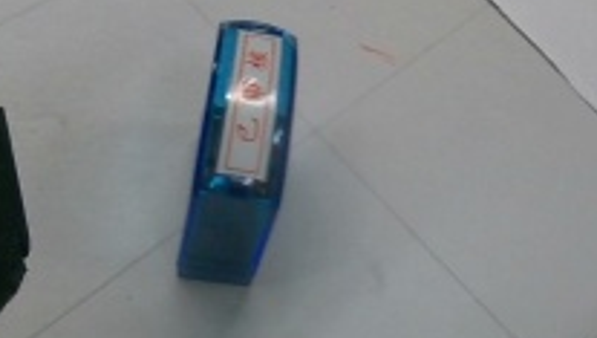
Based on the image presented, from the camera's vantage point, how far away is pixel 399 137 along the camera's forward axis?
8.17 inches

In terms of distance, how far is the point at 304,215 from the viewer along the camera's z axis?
0.617 ft

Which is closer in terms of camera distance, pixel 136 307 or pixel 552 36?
pixel 136 307

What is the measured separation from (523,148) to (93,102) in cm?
14.2

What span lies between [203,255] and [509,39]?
0.15 meters

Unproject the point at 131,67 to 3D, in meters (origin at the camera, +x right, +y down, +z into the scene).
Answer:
(-0.054, -0.032, 0.202)

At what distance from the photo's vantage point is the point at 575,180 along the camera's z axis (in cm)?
21.2

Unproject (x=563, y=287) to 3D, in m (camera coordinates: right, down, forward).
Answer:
(0.082, 0.037, 0.193)

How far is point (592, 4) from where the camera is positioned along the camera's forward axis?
0.833ft

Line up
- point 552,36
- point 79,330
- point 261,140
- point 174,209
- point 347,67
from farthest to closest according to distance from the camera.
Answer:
point 552,36 > point 347,67 > point 174,209 > point 79,330 > point 261,140

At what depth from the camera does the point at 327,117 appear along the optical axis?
206 mm

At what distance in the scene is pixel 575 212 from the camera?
206 millimetres

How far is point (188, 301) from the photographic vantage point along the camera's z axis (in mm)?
169

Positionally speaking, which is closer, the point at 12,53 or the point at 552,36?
the point at 12,53

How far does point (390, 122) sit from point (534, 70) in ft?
0.21

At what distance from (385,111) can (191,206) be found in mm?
96

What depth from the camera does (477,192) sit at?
20.3 centimetres

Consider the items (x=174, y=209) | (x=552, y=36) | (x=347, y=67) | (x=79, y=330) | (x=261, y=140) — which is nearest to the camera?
(x=261, y=140)

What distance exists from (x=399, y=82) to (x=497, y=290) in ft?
0.25

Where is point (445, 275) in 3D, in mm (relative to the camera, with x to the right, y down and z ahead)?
(44, 32, 187)

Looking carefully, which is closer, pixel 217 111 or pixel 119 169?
pixel 217 111

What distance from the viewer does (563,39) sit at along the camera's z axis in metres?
0.24
